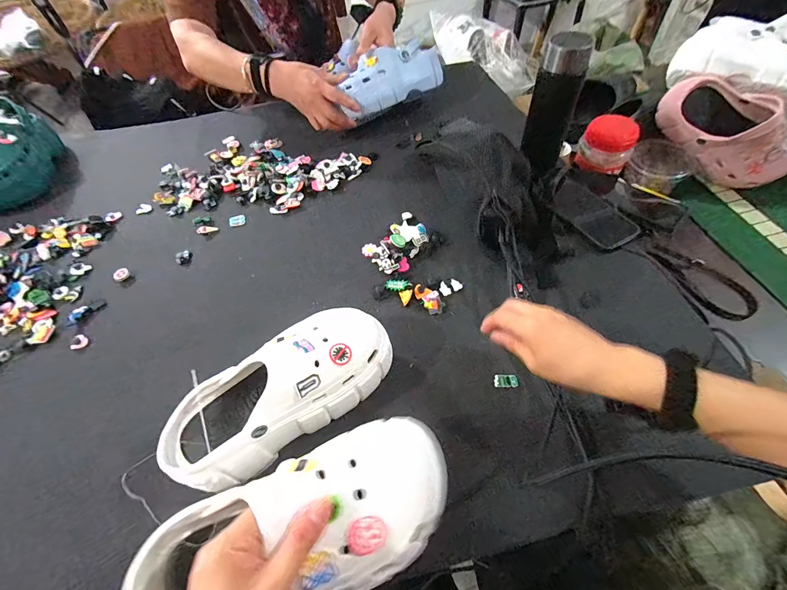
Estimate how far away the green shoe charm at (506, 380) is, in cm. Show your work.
Edge pixels: (493, 381), (518, 381)
Physical size ≈ 3.0 cm
Size in pixels = 518 − 493 = 25 px
Focal length ≈ 350 px
Depth = focal length × physical size ÷ size in pixels = 350 × 3.0 ÷ 25 = 42.0 cm
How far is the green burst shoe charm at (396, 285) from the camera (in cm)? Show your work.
Edge pixels: (384, 285), (412, 285)
Physical size ≈ 4.0 cm
Size in pixels = 412 − 384 = 28 px
Depth = focal length × physical size ÷ size in pixels = 350 × 4.0 ÷ 28 = 50.0 cm
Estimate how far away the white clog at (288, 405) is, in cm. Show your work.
Edge pixels: (159, 468), (386, 330)
Physical size ≈ 28.4 cm
Size in pixels = √((386 − 159)² + (468 − 330)²) = 266 px
Depth = focal length × physical size ÷ size in pixels = 350 × 28.4 ÷ 266 = 37.4 cm
